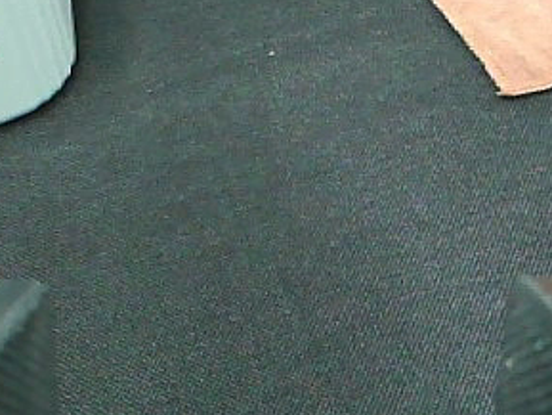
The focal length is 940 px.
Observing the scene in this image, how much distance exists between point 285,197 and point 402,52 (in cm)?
10.6

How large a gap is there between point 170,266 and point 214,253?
0.020m

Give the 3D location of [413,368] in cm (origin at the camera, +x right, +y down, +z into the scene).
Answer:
(5.5, 6.3, 38.4)

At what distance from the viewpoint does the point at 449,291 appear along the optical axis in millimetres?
402

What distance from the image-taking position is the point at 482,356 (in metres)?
0.386

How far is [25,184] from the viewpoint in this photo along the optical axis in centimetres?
44.6

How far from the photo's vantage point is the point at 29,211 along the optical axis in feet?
1.436

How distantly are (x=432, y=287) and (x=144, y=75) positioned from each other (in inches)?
7.27

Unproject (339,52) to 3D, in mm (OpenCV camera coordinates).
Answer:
(33, -80, 481)

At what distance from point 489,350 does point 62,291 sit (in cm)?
18.1

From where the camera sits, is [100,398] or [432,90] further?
[432,90]

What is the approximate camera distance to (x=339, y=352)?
390mm

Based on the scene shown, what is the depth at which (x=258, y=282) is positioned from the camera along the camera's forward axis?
41.0 centimetres

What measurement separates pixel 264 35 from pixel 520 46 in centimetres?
13.2

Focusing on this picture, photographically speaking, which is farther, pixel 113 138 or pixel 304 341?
pixel 113 138

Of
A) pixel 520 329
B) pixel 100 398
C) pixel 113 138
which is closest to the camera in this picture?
pixel 520 329

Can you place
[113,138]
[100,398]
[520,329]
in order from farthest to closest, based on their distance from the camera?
[113,138], [100,398], [520,329]

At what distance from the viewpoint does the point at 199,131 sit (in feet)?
1.502

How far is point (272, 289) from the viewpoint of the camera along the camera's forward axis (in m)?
0.408

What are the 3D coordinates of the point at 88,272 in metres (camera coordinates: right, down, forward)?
(-0.082, 0.028, 0.418)

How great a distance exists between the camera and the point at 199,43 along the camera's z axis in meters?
0.491

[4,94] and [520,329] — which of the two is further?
[4,94]

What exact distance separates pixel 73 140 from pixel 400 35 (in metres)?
0.175
